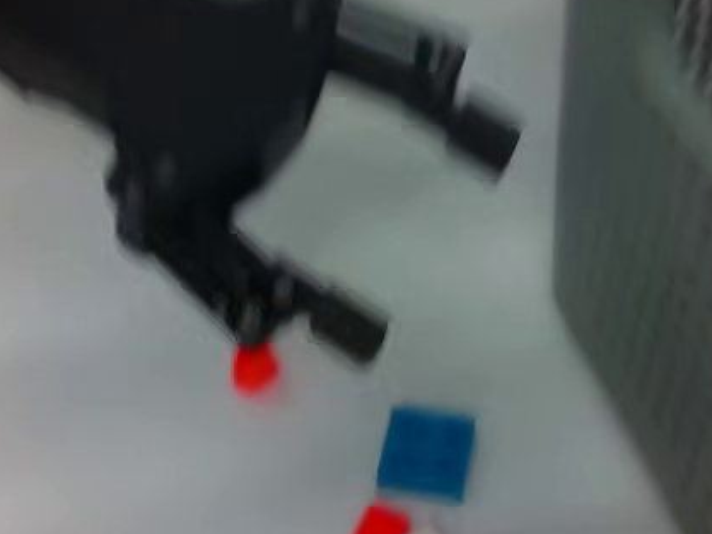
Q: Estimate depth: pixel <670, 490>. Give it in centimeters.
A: around 33.7 cm
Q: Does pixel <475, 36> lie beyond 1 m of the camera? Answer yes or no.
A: no
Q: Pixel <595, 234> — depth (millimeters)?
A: around 329 mm
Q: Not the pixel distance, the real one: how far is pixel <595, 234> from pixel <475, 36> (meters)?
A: around 0.241 m
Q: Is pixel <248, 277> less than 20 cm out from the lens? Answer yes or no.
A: no
